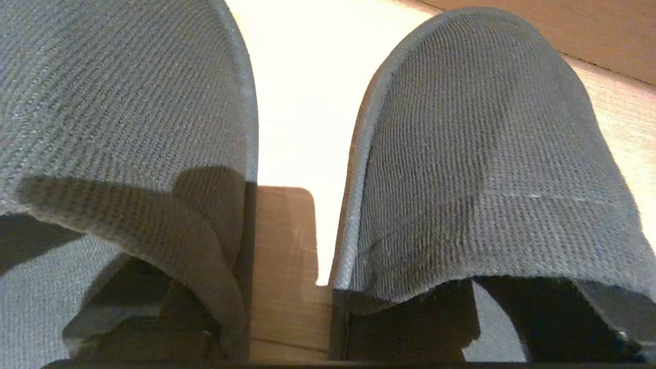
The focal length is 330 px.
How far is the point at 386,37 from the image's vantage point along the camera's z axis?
162 millimetres

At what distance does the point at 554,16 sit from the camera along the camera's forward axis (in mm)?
207
